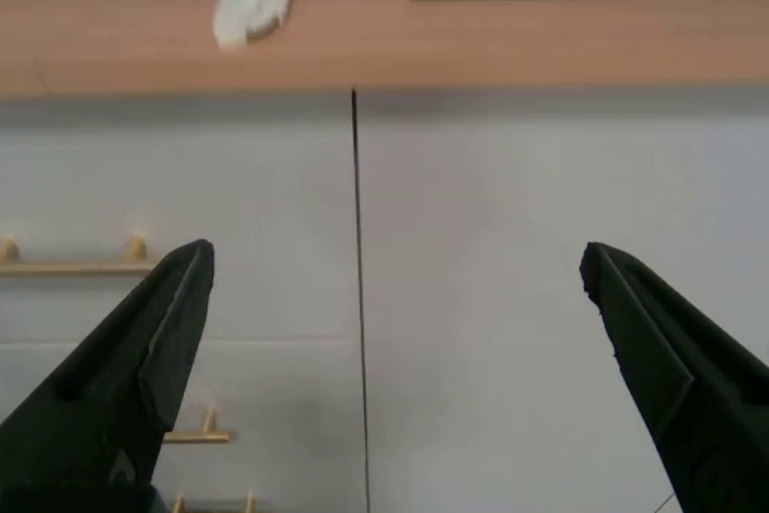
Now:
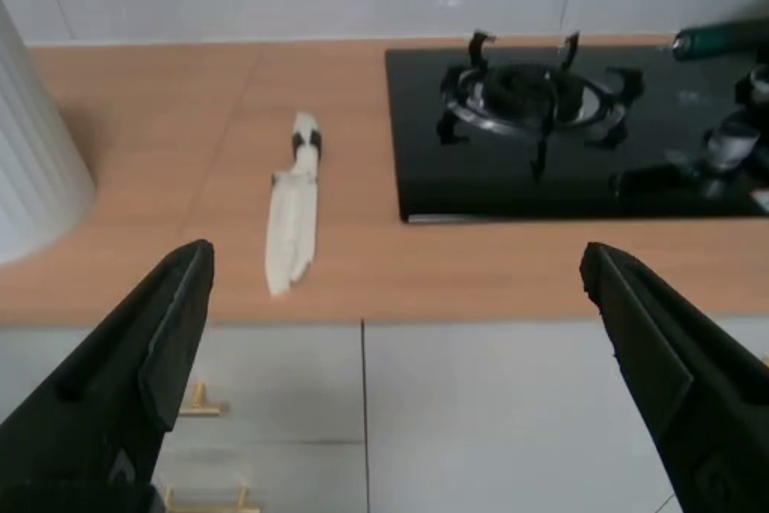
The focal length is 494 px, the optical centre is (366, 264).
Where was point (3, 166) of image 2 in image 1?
out of view
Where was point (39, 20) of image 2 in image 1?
out of view
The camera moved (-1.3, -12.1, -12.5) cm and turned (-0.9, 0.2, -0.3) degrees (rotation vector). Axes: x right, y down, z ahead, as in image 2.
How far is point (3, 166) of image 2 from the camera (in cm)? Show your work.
In image 1: out of view, so can't triangulate
Estimated depth ≈ 39.3 cm
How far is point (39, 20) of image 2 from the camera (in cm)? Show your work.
In image 1: out of view, so can't triangulate
Estimated depth ≈ 71.5 cm
